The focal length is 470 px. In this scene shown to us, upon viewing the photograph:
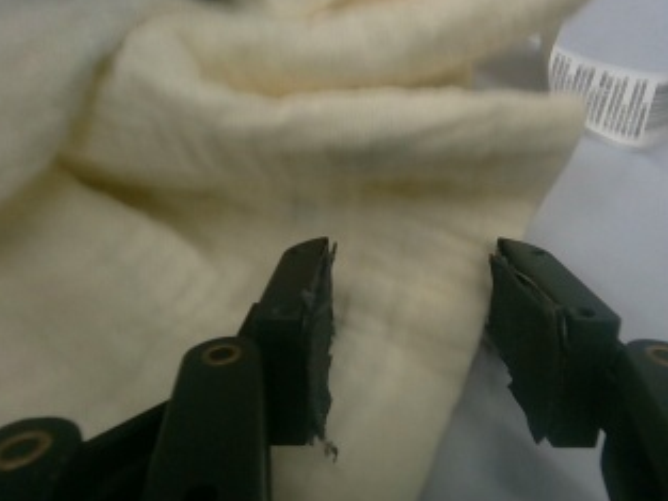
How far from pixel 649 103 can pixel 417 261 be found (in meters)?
0.093

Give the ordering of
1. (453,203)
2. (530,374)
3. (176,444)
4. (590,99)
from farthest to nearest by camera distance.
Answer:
(590,99), (453,203), (530,374), (176,444)

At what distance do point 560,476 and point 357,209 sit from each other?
7.5 centimetres

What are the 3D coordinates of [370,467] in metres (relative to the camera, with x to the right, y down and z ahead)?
(0.007, 0.039, 0.083)

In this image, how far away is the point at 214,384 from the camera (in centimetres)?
6.1

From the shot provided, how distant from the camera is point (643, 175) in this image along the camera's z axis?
12.1 centimetres

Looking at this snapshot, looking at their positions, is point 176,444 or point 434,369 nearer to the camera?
point 176,444

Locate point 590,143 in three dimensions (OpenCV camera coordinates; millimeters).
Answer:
(74, -31, 127)

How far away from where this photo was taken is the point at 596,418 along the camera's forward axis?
63 mm

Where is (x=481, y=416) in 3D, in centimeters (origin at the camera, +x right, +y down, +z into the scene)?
(3.0, 3.4, 9.1)

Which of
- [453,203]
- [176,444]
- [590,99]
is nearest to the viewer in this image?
[176,444]

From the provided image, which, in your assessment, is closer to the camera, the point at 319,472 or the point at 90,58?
the point at 319,472

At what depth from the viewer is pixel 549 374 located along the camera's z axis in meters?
0.066

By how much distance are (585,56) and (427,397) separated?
12.2 cm

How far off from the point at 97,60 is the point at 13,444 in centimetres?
11.8

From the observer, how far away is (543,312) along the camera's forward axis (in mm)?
69

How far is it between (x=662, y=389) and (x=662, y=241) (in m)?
0.076

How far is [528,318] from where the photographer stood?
0.245 feet

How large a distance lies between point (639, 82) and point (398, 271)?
4.00 inches

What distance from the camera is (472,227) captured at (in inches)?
4.02

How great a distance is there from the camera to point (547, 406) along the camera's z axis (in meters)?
0.066

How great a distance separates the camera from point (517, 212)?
0.101 meters

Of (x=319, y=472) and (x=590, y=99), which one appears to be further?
(x=590, y=99)
